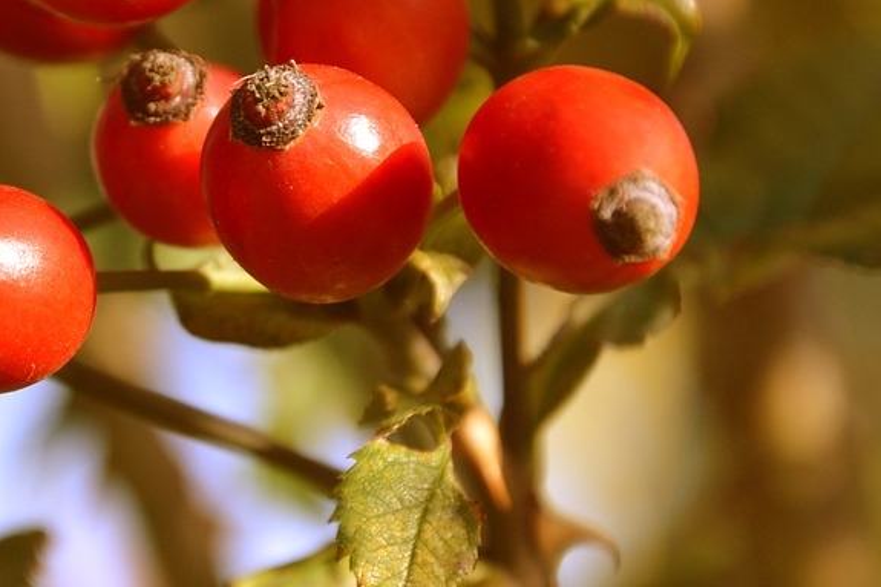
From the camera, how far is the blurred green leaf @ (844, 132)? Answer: 17.1 cm
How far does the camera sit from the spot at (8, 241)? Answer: 12.0 cm
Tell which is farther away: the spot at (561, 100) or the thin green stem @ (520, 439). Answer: the thin green stem @ (520, 439)
